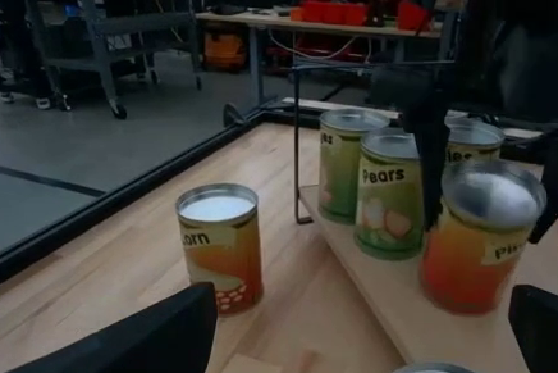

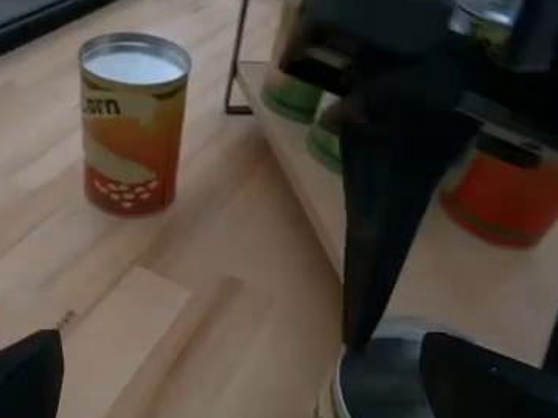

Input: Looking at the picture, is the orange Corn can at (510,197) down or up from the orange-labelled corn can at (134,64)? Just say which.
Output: Down.
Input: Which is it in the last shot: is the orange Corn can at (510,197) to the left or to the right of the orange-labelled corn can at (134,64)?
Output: Right.
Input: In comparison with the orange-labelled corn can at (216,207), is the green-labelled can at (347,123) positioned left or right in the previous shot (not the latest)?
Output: Right.
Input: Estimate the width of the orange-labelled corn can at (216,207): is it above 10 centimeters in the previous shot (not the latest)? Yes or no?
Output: No.
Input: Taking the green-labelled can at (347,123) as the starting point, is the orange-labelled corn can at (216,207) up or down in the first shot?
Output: Down.
